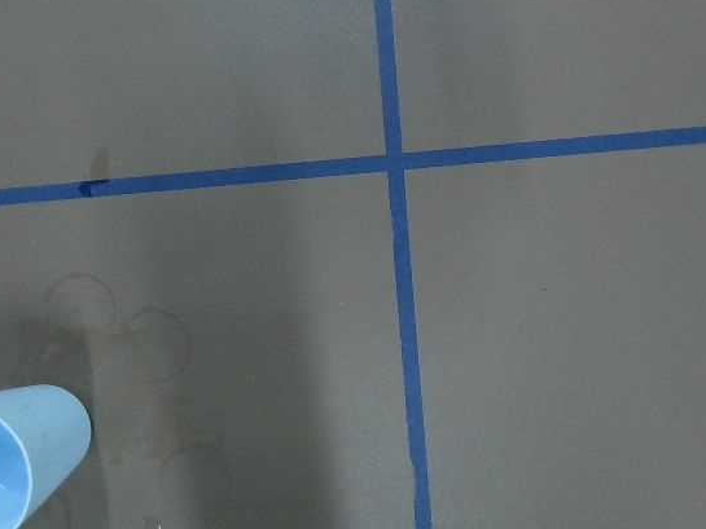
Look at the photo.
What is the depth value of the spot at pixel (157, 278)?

Approximately 14.4in.

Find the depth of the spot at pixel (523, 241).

Approximately 14.0in.

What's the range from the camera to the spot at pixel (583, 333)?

Approximately 14.1in.

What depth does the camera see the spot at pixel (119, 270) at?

Approximately 14.5in.

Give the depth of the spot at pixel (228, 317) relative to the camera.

Approximately 14.4in.

